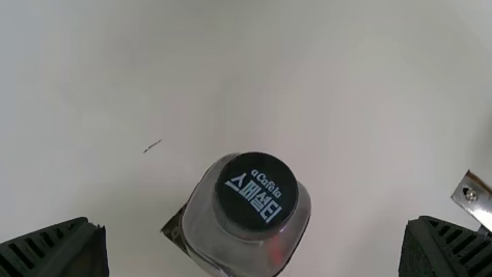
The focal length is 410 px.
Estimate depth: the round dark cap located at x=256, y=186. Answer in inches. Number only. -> 7.3
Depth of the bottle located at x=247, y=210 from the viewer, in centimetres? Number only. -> 18.2
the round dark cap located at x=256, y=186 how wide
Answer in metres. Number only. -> 0.037
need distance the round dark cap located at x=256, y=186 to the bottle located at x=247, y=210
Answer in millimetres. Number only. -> 12
